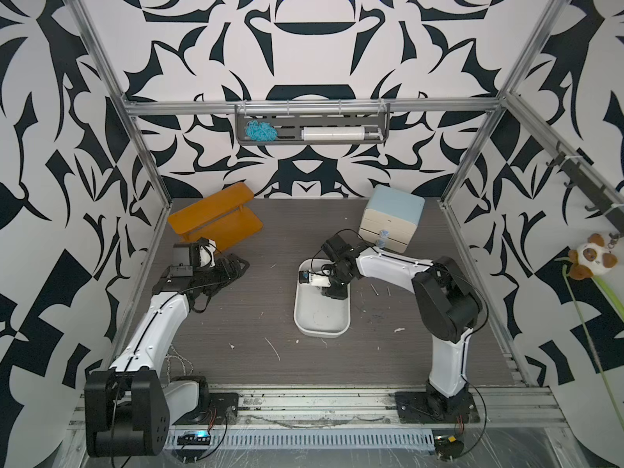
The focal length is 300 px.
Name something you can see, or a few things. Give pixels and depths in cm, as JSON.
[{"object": "blue white drawer box", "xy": [390, 219], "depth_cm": 96.8}, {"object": "white perforated cable duct", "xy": [227, 440], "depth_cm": 71.1}, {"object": "small controller board", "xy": [202, 438], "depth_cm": 73.4}, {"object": "white roll", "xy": [309, 133], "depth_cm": 91.6}, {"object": "plush toy animal", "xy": [591, 258], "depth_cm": 61.1}, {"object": "teal scrunchie", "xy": [261, 131], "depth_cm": 91.9}]
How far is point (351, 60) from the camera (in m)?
0.854
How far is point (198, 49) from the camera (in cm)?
82.5
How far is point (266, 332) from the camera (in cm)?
88.0
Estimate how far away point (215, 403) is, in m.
0.751
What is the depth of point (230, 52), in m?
0.834
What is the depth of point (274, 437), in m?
0.714
